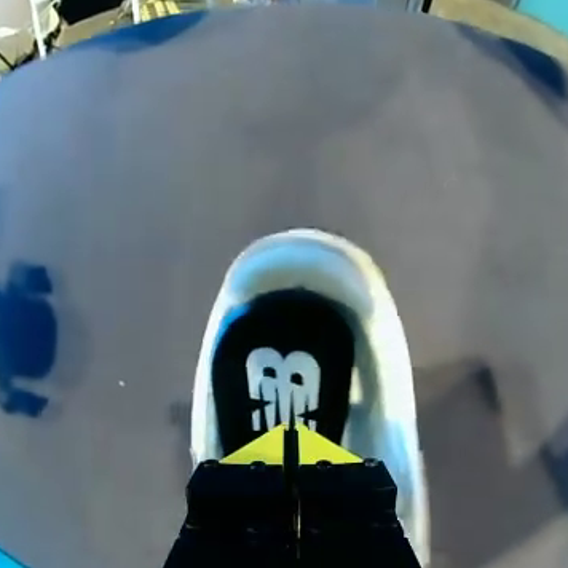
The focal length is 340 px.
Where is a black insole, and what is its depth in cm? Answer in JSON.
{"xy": [286, 347], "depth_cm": 12.4}
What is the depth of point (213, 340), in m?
0.121
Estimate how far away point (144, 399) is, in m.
0.209
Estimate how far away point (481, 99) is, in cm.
23.5
